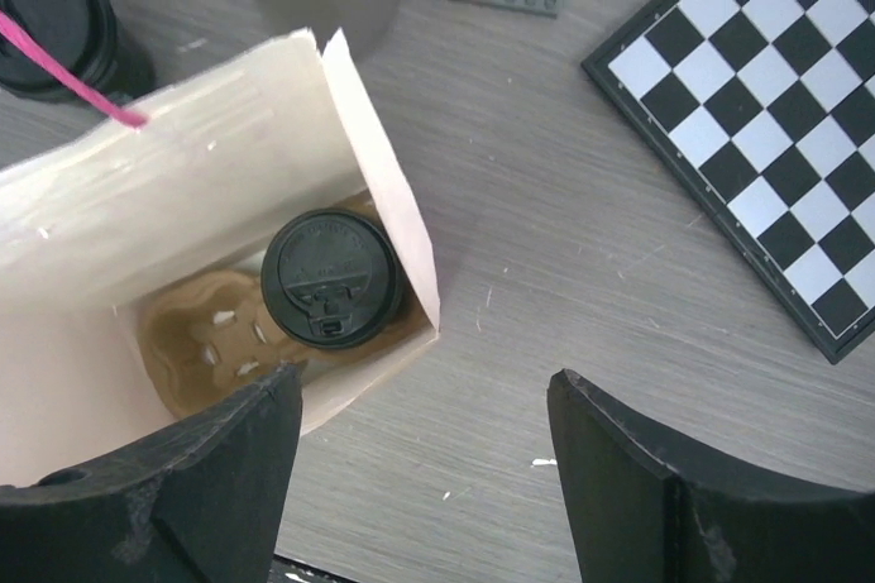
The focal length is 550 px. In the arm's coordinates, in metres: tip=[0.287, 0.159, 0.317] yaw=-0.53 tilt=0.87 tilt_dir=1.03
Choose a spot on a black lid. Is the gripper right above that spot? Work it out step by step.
Black lid: at (331, 266)
Where the gripper would land: (424, 330)
Error right in the image: about -0.057 m
Error up in the image: about 0.044 m
Image right, in the arm's axes = (cos(yaw), sin(yaw)) = (cos(-0.53), sin(-0.53)) = (0.863, -0.506)
Image up, in the arm's axes = (-sin(yaw), cos(yaw)) = (0.506, 0.863)
Move = error right * image right + error up * image up = -0.057 * (0.863, -0.506) + 0.044 * (0.506, 0.863) = (-0.027, 0.067) m
Goal = tip + move = (0.287, 0.159) + (-0.027, 0.067) = (0.260, 0.226) m
Distance to move = sqrt((-0.027)^2 + 0.067^2) = 0.072 m
Lined up (within 0.02 m)? 0.072 >= 0.02, so no
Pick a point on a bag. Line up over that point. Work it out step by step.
Bag: at (148, 205)
Where the gripper would land: (424, 330)
Error right in the image: about -0.129 m
Error up in the image: about 0.066 m
Image right, in the arm's axes = (cos(yaw), sin(yaw)) = (cos(-0.53), sin(-0.53)) = (0.863, -0.506)
Image up, in the arm's axes = (-sin(yaw), cos(yaw)) = (0.506, 0.863)
Move = error right * image right + error up * image up = -0.129 * (0.863, -0.506) + 0.066 * (0.506, 0.863) = (-0.078, 0.122) m
Goal = tip + move = (0.287, 0.159) + (-0.078, 0.122) = (0.209, 0.281) m
Distance to move = sqrt((-0.078)^2 + 0.122^2) = 0.145 m
Lined up before the move (within 0.02 m)? 0.145 >= 0.02, so no
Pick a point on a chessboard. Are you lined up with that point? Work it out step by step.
Chessboard: at (797, 100)
Where the gripper would land: (424, 330)
Error right in the image: about 0.292 m
Error up in the image: about 0.182 m
Image right, in the arm's axes = (cos(yaw), sin(yaw)) = (cos(-0.53), sin(-0.53)) = (0.863, -0.506)
Image up, in the arm's axes = (-sin(yaw), cos(yaw)) = (0.506, 0.863)
Move = error right * image right + error up * image up = 0.292 * (0.863, -0.506) + 0.182 * (0.506, 0.863) = (0.344, 0.009) m
Goal = tip + move = (0.287, 0.159) + (0.344, 0.009) = (0.631, 0.168) m
Distance to move = sqrt(0.344^2 + 0.009^2) = 0.344 m
Lined up (within 0.02 m)? 0.344 >= 0.02, so no
